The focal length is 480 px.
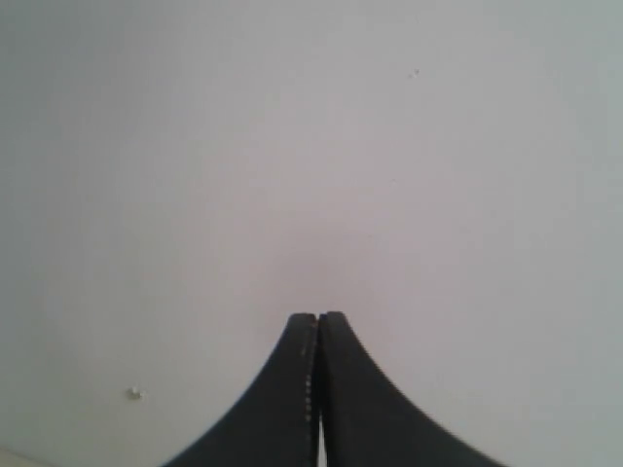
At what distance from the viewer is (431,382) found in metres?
0.49

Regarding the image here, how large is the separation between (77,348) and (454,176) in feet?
1.64

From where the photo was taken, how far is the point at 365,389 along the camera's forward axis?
8.1 centimetres

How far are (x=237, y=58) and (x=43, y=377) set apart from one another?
47.7 centimetres

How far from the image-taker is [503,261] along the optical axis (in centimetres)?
45.9

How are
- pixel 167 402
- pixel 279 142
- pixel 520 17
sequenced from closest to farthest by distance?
pixel 520 17
pixel 279 142
pixel 167 402

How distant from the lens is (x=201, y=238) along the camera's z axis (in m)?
0.54

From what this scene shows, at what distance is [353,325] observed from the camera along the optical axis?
503 millimetres

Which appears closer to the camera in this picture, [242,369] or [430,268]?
[430,268]

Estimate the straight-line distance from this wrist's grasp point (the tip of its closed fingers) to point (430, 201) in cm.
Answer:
37.4

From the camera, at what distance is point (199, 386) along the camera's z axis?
1.867ft

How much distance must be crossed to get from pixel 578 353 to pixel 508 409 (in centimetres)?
8.4

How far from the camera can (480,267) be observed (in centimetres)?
46.5

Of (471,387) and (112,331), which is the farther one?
(112,331)

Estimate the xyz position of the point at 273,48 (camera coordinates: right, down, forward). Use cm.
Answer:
(-3.8, -17.2, 49.9)

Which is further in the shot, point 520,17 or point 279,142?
point 279,142

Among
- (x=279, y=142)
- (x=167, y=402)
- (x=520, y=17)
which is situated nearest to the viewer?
(x=520, y=17)

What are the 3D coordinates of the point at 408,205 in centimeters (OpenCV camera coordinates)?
(9.8, -0.9, 47.9)

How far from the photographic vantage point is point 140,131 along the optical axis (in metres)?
0.55

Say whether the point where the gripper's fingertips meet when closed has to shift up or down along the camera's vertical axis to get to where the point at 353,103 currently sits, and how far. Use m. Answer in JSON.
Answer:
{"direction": "up", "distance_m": 0.145}

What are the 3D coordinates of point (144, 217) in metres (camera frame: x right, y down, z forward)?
(-0.193, 0.003, 0.561)

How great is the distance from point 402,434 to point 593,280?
0.45 metres

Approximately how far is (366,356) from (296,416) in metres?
0.02

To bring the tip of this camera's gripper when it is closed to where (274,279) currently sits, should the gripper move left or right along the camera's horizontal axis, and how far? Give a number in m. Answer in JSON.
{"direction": "left", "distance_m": 0.040}

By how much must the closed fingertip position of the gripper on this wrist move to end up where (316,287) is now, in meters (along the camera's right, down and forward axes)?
(0.006, 0.044, 0.392)

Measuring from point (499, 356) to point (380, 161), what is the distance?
222mm

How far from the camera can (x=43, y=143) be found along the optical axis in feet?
1.92
